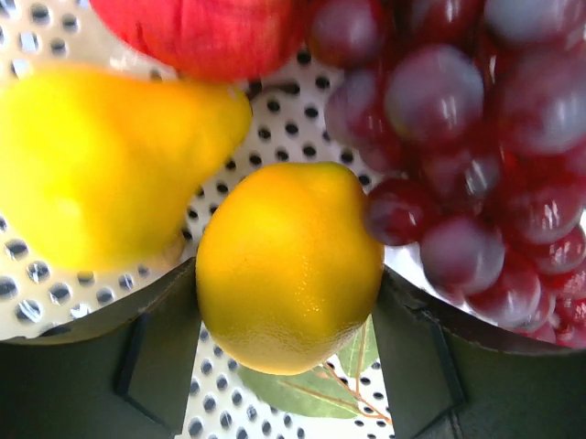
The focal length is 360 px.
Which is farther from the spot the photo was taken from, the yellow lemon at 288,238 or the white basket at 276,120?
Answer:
The white basket.
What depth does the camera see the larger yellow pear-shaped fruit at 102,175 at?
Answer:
9.9 cm.
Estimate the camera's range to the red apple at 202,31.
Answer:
9.1 cm.
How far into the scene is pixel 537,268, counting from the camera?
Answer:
10.2 cm.
